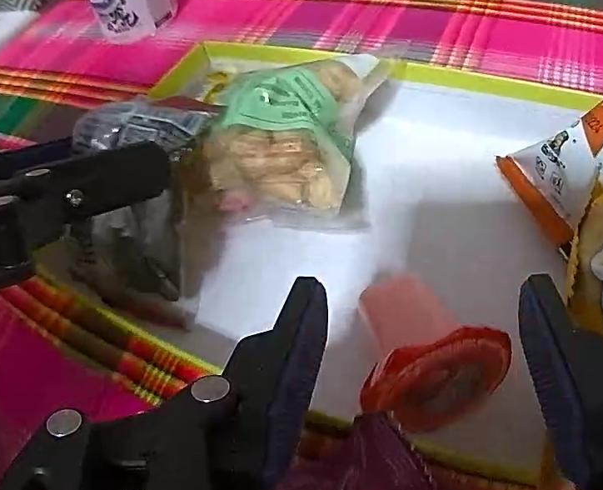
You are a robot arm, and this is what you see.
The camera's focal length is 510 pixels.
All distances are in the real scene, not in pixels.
The vector from the spot at pixel (480, 27) to the spot at pixel (455, 386) has a length of 23.3 centimeters.
The depth at the spot at pixel (557, 15) is 27.3 centimeters.
The distance from the spot at pixel (231, 147) to the spot at pixel (128, 246) is 5.5 centimeters.
Given the spot at pixel (455, 386) and the spot at pixel (128, 246), the farther one from the lens is the spot at pixel (128, 246).
From the camera's viewpoint, the closer of the spot at pixel (67, 251) and the spot at pixel (480, 27) is the spot at pixel (67, 251).
From the lens, the spot at pixel (566, 106) is about 18.8 centimeters away.
By my estimate, the spot at pixel (231, 147) is 19.1 centimeters from the camera.
